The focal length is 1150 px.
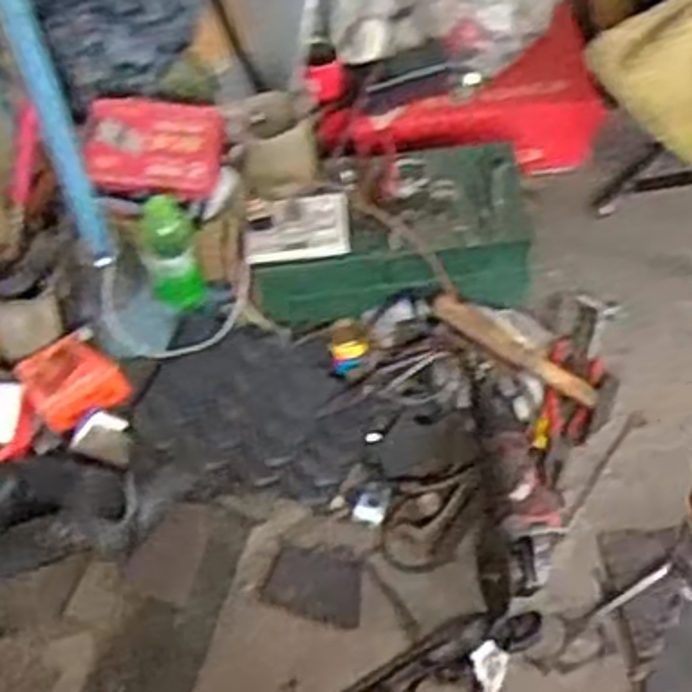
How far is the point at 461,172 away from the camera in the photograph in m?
1.354

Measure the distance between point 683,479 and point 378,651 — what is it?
40.2 cm

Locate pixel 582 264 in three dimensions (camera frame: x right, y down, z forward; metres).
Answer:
(0.300, -0.100, 1.476)

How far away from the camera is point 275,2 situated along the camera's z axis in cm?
144.2

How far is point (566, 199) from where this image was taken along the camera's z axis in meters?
1.545

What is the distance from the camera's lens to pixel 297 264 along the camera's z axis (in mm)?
1297

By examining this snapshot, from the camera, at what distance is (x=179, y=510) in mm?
1230

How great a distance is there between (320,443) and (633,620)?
1.291 feet

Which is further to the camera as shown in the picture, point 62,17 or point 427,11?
point 427,11

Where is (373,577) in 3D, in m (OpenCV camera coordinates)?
(0.030, 0.252, 1.228)

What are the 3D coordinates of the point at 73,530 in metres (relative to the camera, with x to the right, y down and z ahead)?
(-0.291, 0.197, 1.208)

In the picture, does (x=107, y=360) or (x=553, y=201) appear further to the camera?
(x=553, y=201)

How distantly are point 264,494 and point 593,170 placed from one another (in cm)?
64.1

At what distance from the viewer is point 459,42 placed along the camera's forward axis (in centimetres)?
148.3

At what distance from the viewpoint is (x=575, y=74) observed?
149.0 centimetres

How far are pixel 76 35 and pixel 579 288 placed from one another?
66.4cm

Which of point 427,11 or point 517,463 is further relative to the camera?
point 427,11

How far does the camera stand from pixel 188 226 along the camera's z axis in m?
1.269

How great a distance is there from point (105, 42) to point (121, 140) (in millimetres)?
101

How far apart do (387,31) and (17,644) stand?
2.827 ft

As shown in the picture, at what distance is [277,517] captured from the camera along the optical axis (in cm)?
125.5
